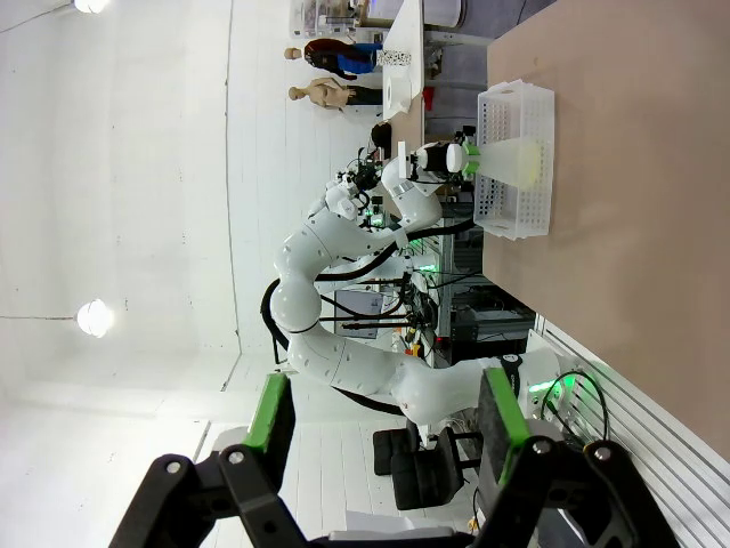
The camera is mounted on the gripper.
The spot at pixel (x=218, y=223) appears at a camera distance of 4.29 meters.
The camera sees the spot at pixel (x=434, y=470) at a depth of 2.47 meters.
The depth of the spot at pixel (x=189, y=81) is 3.76 meters.
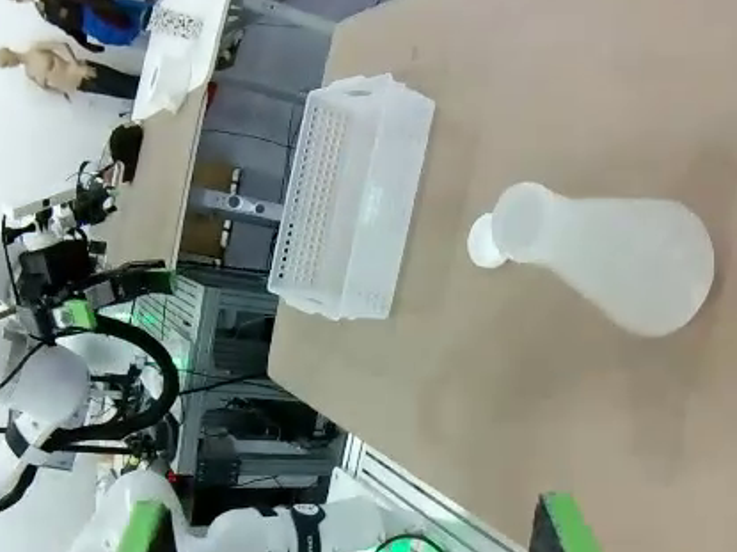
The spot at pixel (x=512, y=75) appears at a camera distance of 0.64 meters.
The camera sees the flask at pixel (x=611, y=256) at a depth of 0.38 meters.
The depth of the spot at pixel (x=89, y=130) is 4.00 meters.
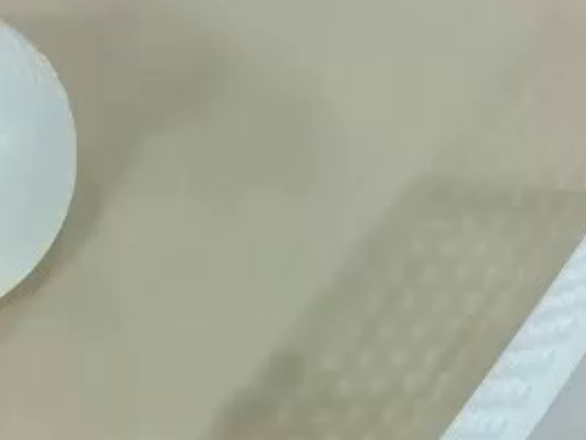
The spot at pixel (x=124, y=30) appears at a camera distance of 0.27 meters.
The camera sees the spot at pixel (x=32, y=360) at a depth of 0.25 meters.
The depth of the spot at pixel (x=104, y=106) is 0.27 meters.
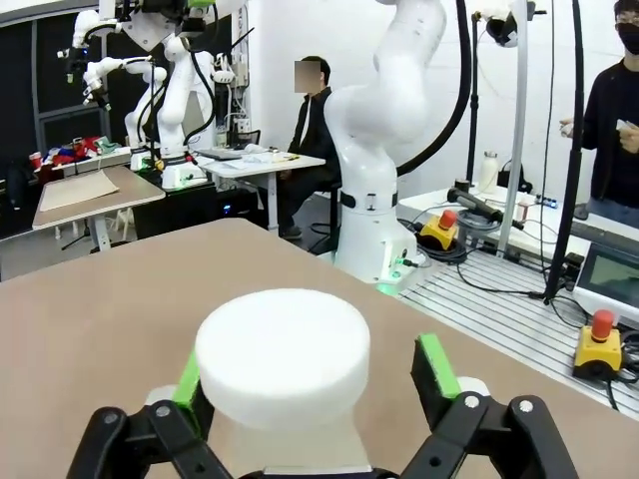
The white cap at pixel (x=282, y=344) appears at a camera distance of 0.10 meters.
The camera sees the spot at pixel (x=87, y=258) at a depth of 0.56 meters.
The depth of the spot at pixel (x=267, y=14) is 3.80 meters.
